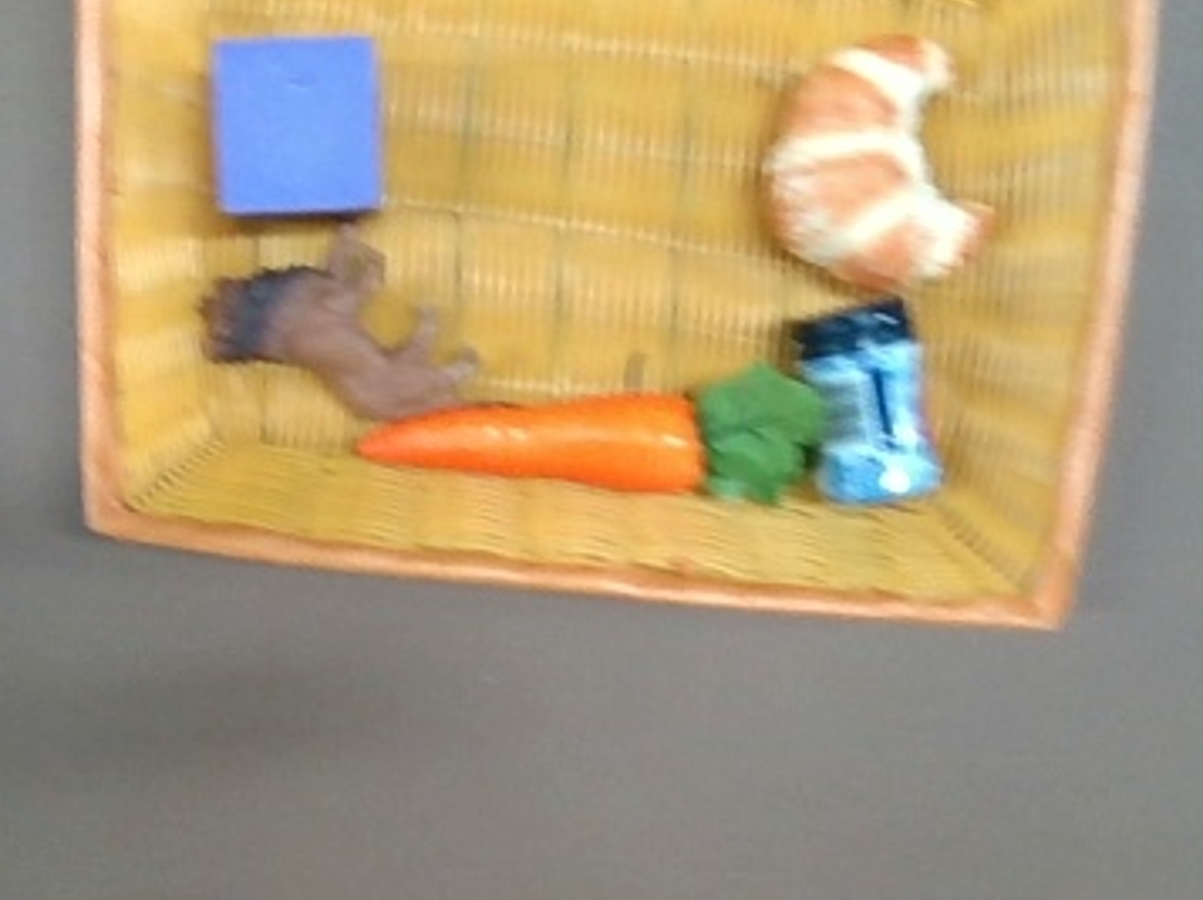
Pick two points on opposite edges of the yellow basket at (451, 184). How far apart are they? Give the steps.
True size: about 39.8 cm
Edges: (81, 150), (1131, 247)
Apparent size = sqrt((1131 - 81)^2 + (247 - 150)^2) = 1054 px
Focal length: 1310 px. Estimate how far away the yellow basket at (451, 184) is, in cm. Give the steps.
Depth = focal length * true size / apparent size = 1310 * 39.8 / 1054 = 49.5 cm
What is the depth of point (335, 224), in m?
0.548
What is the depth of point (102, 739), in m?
0.589
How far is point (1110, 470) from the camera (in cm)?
57.3
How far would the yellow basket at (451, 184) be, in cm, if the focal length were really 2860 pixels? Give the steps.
Depth = focal length * true size / apparent size = 2860 * 39.8 / 1054 = 108.0 cm
